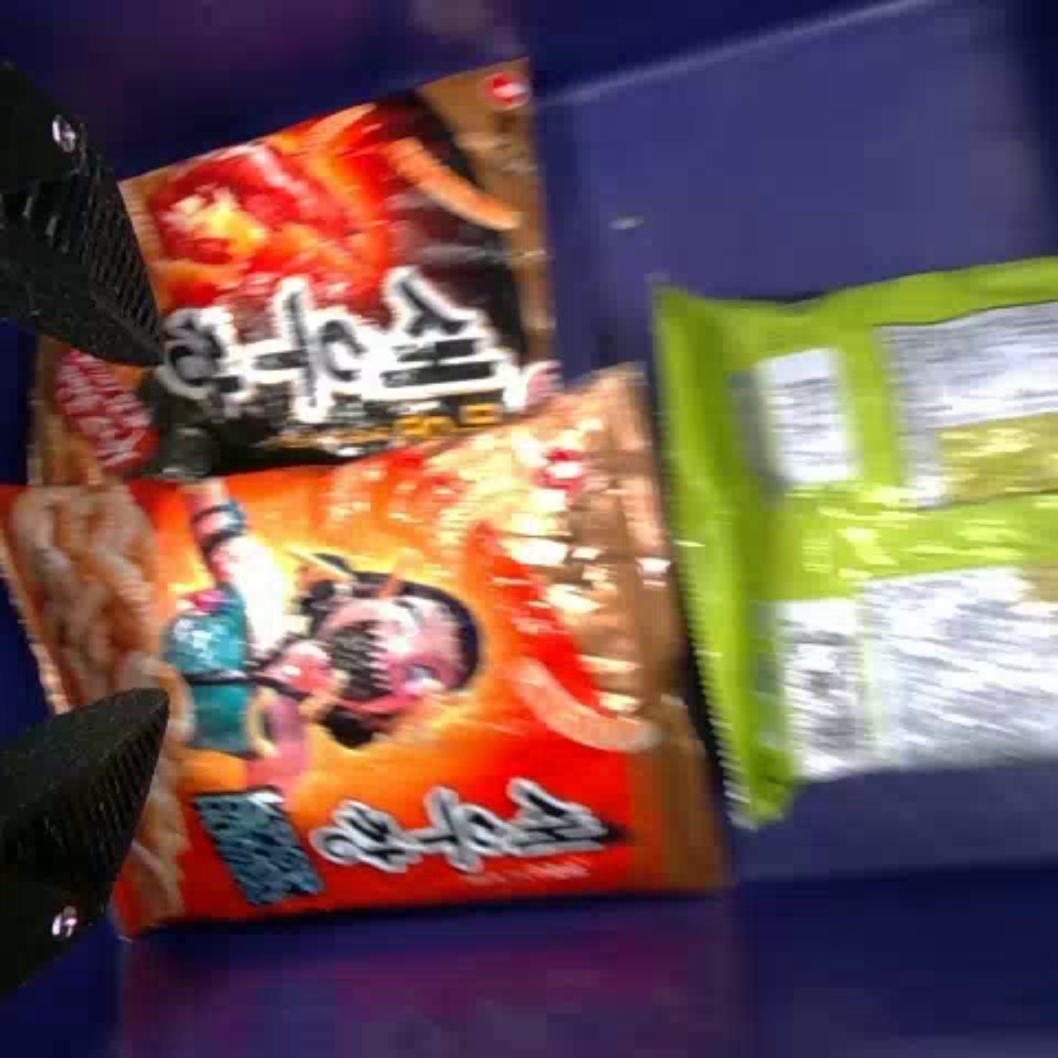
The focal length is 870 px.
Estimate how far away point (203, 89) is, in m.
0.321
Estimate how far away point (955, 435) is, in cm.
23.6
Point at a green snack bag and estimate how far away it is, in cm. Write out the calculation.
Position in the image: (929, 490)
Endpoints: (917, 275), (961, 765)
Apparent size = √((961 - 917)² + (765 - 275)²) = 492 px
Physical size ≈ 14.2 cm
Distance from the camera = focal length · physical size / apparent size = 870 · 14.2 / 492 = 25.1 cm
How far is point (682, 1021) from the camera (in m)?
0.233
